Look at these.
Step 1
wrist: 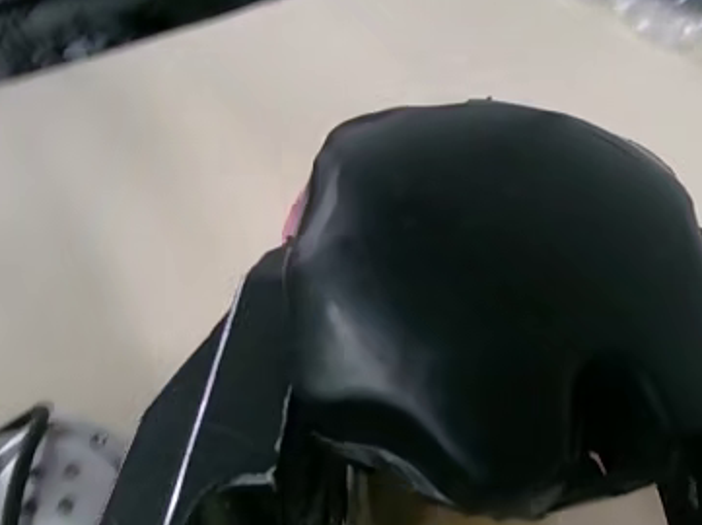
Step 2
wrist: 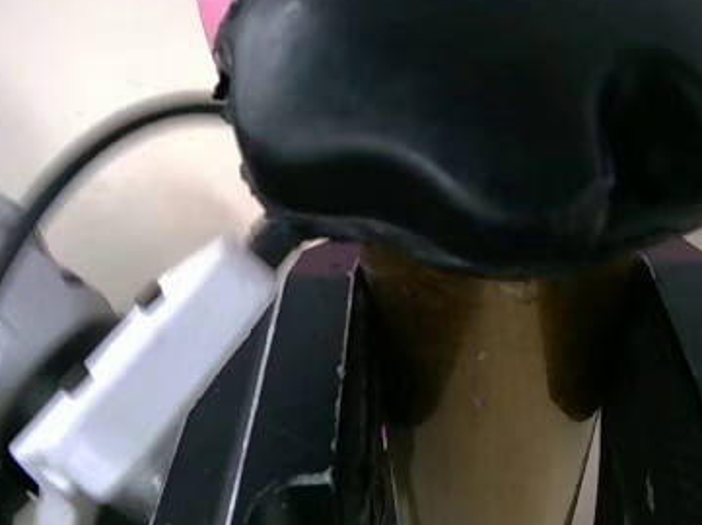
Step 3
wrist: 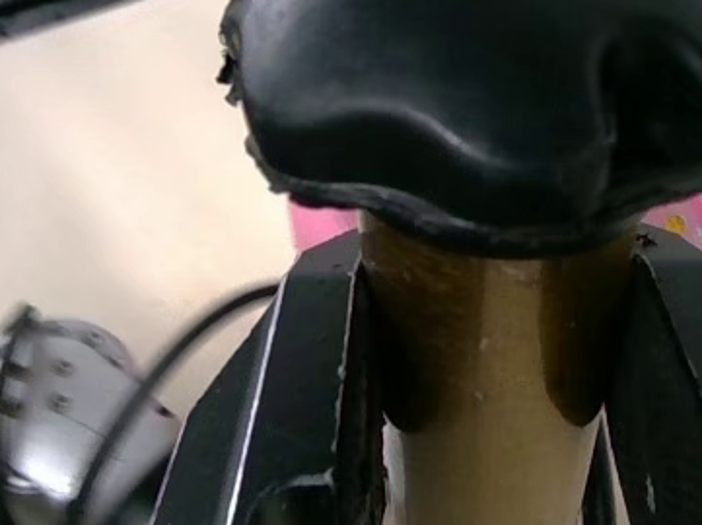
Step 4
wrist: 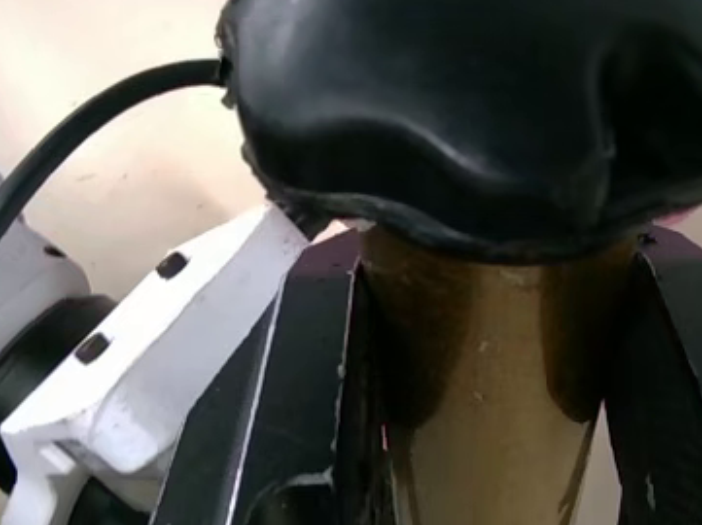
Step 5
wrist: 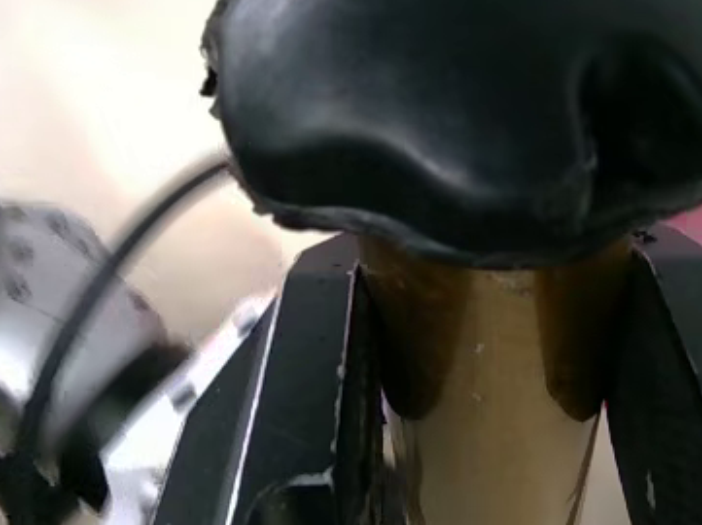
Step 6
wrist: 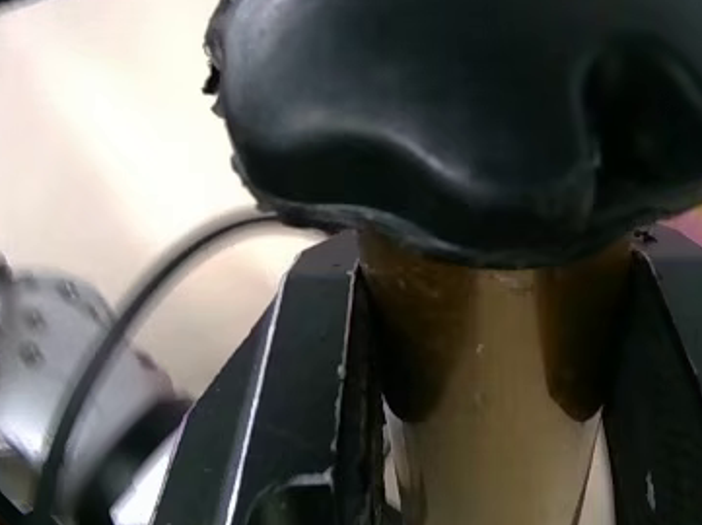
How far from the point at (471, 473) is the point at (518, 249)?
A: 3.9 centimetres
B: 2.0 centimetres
A
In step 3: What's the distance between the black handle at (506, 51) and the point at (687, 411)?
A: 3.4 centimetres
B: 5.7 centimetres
A
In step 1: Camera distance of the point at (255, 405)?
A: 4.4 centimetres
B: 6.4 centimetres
B
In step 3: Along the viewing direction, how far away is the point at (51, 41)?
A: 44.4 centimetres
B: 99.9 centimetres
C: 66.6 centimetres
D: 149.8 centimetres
C
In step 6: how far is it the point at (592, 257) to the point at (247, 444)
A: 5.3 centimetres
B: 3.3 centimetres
B
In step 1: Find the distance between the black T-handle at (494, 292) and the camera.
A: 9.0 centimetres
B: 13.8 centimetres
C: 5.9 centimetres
C
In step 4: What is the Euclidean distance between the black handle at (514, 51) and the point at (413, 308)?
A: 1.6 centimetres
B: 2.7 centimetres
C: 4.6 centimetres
B
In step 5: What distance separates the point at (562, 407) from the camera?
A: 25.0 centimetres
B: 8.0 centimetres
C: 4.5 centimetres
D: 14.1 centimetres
B
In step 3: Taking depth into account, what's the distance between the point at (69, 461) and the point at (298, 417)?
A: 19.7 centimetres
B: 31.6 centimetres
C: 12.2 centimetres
A
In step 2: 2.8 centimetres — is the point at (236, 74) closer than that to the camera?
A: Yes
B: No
B
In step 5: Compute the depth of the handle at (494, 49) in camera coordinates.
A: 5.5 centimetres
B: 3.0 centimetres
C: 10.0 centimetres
A
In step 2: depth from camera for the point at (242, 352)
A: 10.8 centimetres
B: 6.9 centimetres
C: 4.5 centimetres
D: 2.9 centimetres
B
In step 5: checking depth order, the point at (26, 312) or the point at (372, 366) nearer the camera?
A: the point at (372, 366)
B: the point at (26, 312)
A
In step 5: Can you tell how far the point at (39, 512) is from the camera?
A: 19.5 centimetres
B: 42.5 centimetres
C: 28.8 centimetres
A
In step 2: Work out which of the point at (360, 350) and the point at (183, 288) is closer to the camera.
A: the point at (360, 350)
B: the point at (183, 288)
A
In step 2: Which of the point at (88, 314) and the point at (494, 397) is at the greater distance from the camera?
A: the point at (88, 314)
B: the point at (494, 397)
A
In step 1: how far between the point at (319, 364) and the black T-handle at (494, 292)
1.5 centimetres
